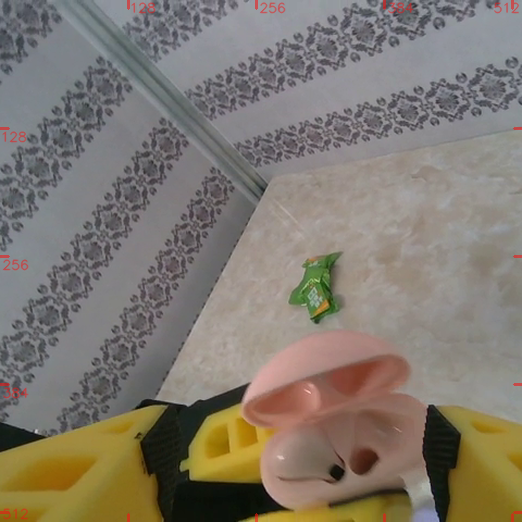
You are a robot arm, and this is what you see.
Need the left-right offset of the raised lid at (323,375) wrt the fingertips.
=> Right 0.5 centimeters
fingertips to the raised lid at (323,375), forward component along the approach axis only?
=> 1.9 centimeters
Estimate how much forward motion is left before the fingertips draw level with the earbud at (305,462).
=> 1.1 centimeters
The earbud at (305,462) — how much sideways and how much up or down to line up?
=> Right 0.1 centimeters / down 2.4 centimeters
